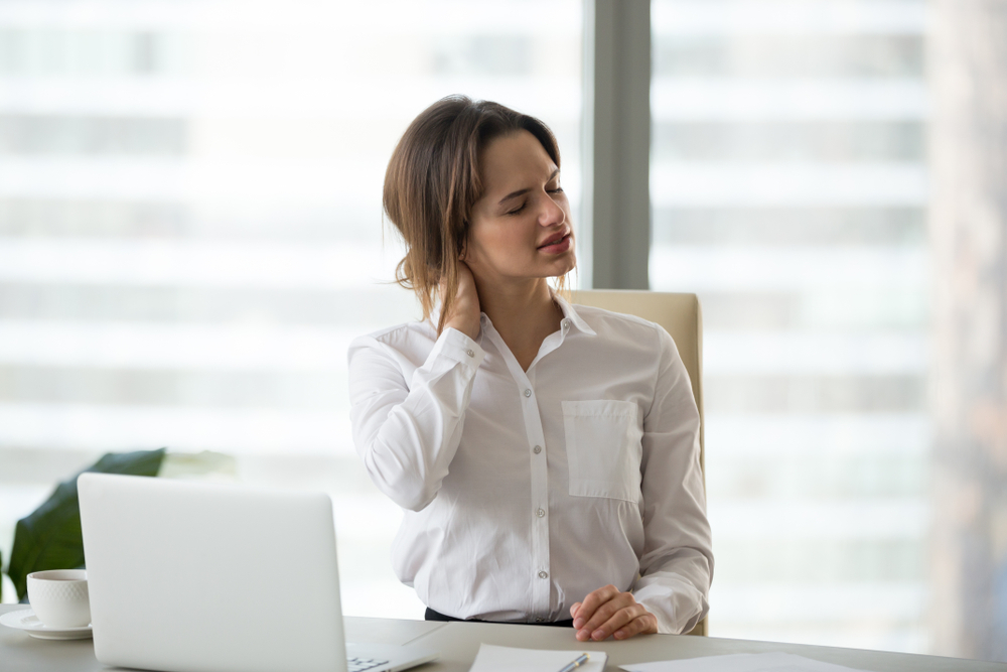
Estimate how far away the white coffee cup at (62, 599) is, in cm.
291.8
